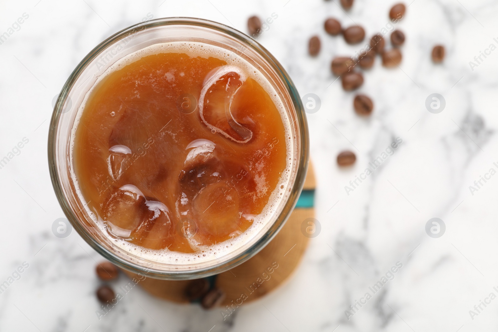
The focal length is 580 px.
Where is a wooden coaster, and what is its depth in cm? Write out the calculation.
Pixel: (258, 265)
Opposite edges: (173, 301), (313, 216)
Apparent size = sqrt((313 - 173)^2 + (301 - 216)^2) = 164 px
True size: about 6.7 cm
Depth = focal length * true size / apparent size = 580 * 6.7 / 164 = 23.7 cm
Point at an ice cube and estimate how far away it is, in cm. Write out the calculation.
Pixel: (223, 103)
Opposite edges: (219, 67), (227, 137)
Apparent size = sqrt((227 - 219)^2 + (137 - 67)^2) = 70 px
True size: about 2.4 cm
Depth = focal length * true size / apparent size = 580 * 2.4 / 70 = 19.9 cm
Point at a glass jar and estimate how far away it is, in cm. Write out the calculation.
Pixel: (98, 69)
Opposite edges: (78, 232), (257, 43)
Apparent size = sqrt((257 - 78)^2 + (232 - 43)^2) = 260 px
True size: about 8.9 cm
Depth = focal length * true size / apparent size = 580 * 8.9 / 260 = 19.9 cm
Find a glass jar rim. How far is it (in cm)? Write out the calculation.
Pixel: (295, 186)
Opposite edges: (52, 182), (305, 114)
Apparent size = sqrt((305 - 52)^2 + (182 - 114)^2) = 262 px
True size: about 8.8 cm
Depth = focal length * true size / apparent size = 580 * 8.8 / 262 = 19.5 cm
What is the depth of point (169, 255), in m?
0.198
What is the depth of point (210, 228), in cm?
19.6
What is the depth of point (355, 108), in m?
0.240
